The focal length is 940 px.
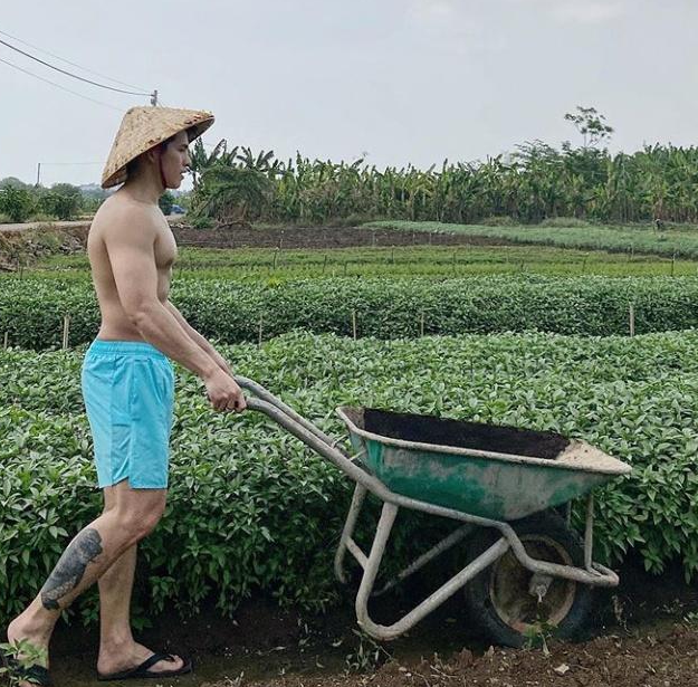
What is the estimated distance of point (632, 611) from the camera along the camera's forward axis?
4.62 metres

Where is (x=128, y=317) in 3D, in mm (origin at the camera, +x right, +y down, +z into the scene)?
(-806, -94, 3440)

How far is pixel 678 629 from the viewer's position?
14.1 ft

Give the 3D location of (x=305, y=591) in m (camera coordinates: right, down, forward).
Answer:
(-0.20, 1.13, 4.31)

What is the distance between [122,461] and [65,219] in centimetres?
3573

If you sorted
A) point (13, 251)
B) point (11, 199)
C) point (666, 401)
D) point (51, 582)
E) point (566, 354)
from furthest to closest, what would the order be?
point (11, 199) > point (13, 251) > point (566, 354) > point (666, 401) > point (51, 582)

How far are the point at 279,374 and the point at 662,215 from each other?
130 feet

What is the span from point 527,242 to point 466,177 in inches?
385

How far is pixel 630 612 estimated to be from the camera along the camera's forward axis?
460cm

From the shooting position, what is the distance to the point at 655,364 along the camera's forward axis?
7439 mm

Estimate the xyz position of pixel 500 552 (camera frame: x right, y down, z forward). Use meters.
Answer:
(0.62, 0.85, 3.86)

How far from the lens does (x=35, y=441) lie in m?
4.62

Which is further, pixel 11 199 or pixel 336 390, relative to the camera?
pixel 11 199

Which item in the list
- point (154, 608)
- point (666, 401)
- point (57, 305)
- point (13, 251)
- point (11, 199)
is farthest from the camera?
point (11, 199)

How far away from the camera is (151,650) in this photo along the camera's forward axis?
402cm

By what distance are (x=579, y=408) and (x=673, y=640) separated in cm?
163

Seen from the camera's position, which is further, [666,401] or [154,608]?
[666,401]

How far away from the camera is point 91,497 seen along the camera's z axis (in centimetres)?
401

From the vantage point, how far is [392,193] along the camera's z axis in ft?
135

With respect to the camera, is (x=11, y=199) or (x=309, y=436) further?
(x=11, y=199)

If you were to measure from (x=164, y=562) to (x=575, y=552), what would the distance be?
70.6 inches

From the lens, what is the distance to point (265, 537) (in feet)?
13.6

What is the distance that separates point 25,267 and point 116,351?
66.0 ft
